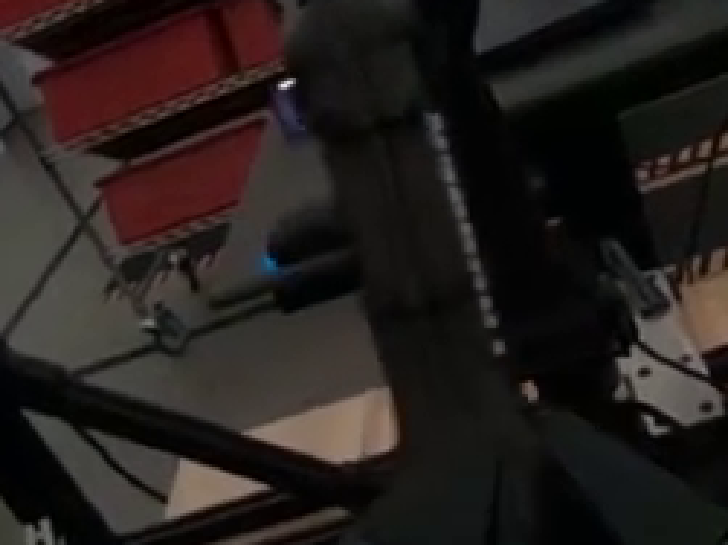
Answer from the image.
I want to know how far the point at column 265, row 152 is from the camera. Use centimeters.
122.8
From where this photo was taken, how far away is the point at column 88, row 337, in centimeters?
316.2
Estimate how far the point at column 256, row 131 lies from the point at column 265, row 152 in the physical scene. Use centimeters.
145.4
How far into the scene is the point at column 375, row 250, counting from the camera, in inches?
12.3
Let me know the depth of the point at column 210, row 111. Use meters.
2.626
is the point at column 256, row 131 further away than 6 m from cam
No.
